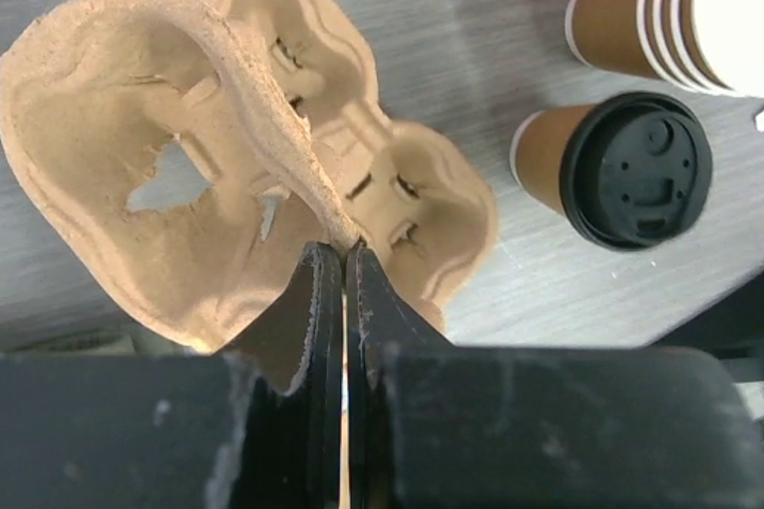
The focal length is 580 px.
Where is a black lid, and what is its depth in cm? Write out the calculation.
Location: (636, 174)
Edge pixels: (635, 93), (635, 249)
Size in the image = 249 - 93 = 156 px
Physical size: about 8.4 cm
Depth = focal length * physical size / size in the image = 580 * 8.4 / 156 = 31.2 cm
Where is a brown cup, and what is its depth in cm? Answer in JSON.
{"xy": [604, 5], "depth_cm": 33.5}
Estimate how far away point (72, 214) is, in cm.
16.3
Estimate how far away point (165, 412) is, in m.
0.032
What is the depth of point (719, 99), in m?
0.423
